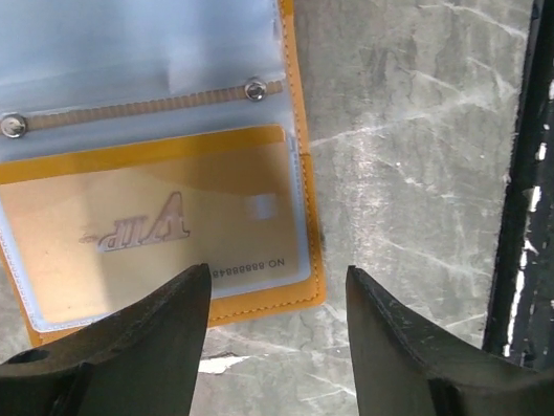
Looking through the camera, point (294, 324) is about 7 in away.
Point (466, 44) lies at roughly 6 in from the camera.
Point (14, 2) has a depth from the camera of 5 in.
